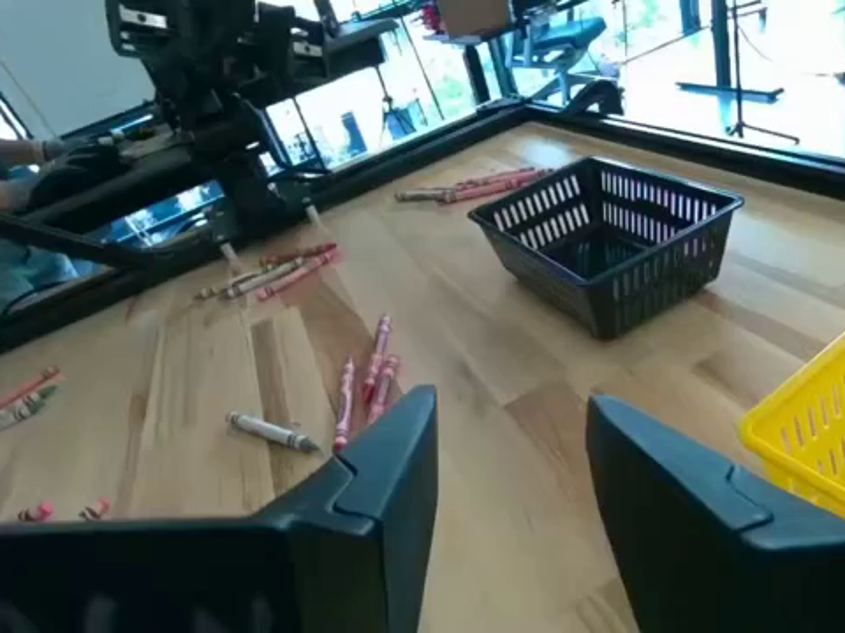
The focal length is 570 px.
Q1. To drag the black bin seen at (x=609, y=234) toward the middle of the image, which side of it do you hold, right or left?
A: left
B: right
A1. A

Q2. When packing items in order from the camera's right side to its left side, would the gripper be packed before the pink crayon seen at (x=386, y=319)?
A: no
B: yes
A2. B

